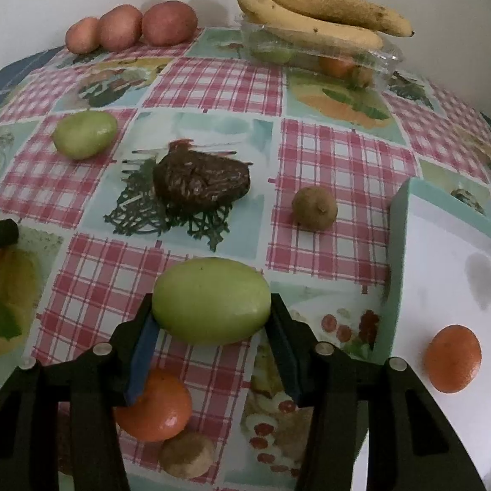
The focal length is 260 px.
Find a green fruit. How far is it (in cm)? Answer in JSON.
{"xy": [205, 301], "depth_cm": 9.7}
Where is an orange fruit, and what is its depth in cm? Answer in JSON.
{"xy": [160, 413], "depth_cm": 8.6}
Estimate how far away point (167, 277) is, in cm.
10.6
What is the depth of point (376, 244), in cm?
14.2
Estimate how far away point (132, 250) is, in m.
0.150
